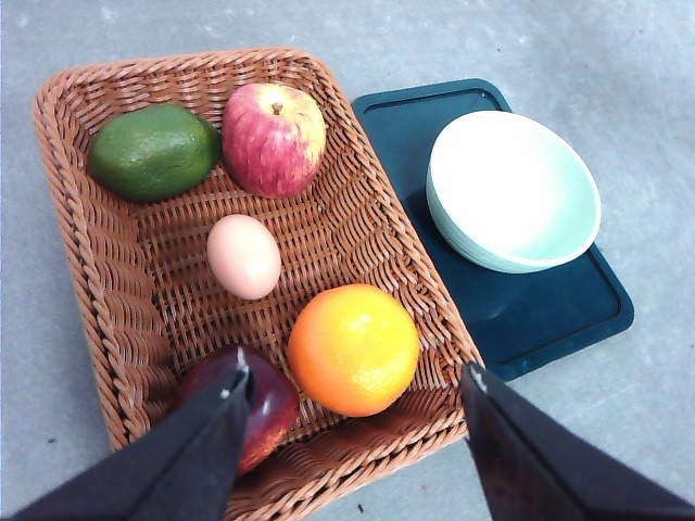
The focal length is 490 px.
[request] Copying the photo's arrangement of the apple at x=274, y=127 and the green fruit at x=155, y=151 onto a shelf, which side would the green fruit at x=155, y=151 occupy, left or right?
[reply] left
[request] If pixel rows were numbered from the bottom of the photo upward, which of the egg at x=242, y=249 or the green fruit at x=155, y=151 would sit on a higher-numbered row?
[reply] the green fruit
[request] Scanning this photo from top to bottom, which do you reach first, the green fruit at x=155, y=151 or the egg at x=242, y=249?
[reply] the green fruit
[request] In standard pixel coordinates, does the apple have a smaller x-coordinate than the green fruit at x=155, y=151?
[reply] no
